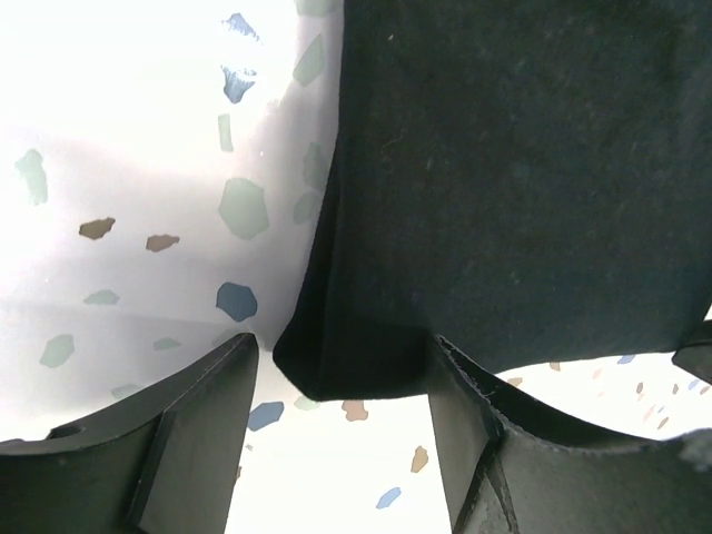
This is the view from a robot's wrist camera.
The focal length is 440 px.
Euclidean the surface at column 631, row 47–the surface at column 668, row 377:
27.5 cm
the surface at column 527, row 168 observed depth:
16.2 cm
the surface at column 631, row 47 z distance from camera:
16.5 cm
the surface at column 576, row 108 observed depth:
16.4 cm
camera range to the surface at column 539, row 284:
18.5 cm
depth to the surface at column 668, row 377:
33.5 cm
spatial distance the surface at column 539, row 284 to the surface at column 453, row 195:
6.5 cm
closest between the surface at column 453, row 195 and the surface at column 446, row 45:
The surface at column 446, row 45
